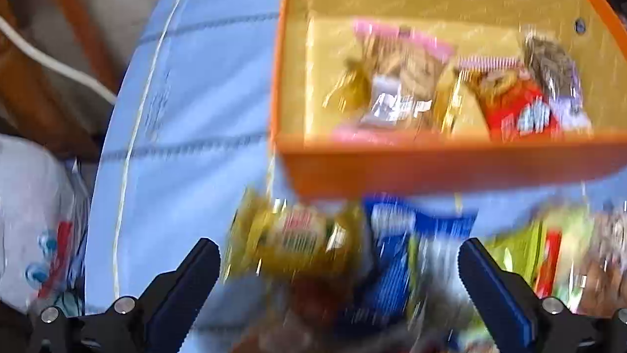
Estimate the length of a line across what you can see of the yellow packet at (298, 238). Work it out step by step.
Actual size ≈ 9.6 cm
Edge pixels: (228, 233), (360, 243)
Apparent size = √((360 - 228)² + (243 - 233)²) = 132 px
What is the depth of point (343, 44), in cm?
30.8
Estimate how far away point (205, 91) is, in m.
0.289
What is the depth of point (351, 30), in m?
0.316
